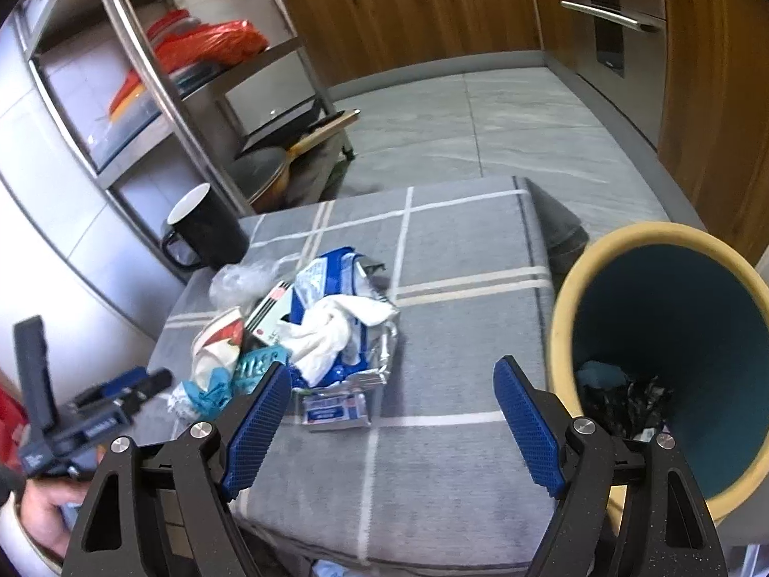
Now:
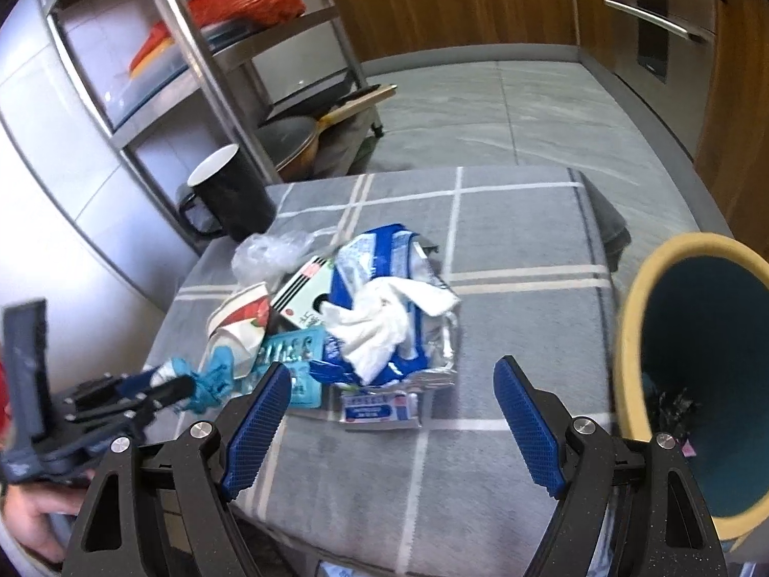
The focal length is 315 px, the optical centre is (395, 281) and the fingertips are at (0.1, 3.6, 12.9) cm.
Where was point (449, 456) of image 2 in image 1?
[397, 450]
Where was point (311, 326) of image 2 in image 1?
[278, 343]
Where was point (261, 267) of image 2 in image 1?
[235, 294]
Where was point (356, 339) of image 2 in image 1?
[302, 349]
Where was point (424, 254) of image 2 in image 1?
[364, 273]
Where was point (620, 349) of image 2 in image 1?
[550, 344]
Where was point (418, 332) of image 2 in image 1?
[363, 341]
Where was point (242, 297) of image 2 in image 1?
[220, 321]
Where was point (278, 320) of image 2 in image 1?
[251, 339]
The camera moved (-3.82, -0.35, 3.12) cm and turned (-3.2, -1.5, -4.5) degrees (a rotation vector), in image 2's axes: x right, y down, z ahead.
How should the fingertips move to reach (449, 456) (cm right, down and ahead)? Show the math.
Match in image 1: (397, 450)
Lens distortion: too large to triangulate
Estimated depth ~ 18.3 cm
Right of the camera ~ 3.6 cm
Down from the camera ~ 11.6 cm
Offset = (right, down, depth) - fingertips = (3.6, 11.6, 18.3) - (0.1, 3.6, 12.9) = (3.5, 8.0, 5.4) cm
Between the fingers? no
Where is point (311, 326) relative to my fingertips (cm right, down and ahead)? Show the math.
Match in image 1: (278, 343)
Lens distortion: too large to triangulate
Estimated depth ~ 25.7 cm
Right of the camera ~ -7.0 cm
Down from the camera ~ 3.8 cm
Offset = (right, down, depth) - fingertips = (-7.0, 3.8, 25.7) - (0.1, 3.6, 12.9) = (-7.1, 0.2, 12.8) cm
Between the fingers? no
